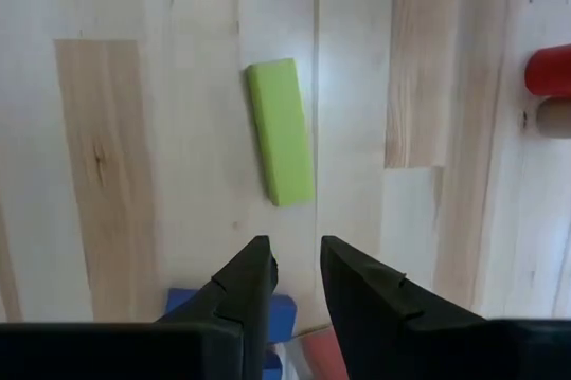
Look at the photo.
Moving the center of a region of interest from the red cylinder block seen at (564,67) over to the green block seen at (272,75), is the horizontal move to the left or right?
=> Left
To slide the red cylinder block seen at (564,67) toward the centre of the photo, which side of it should I push, right or left?
=> Right
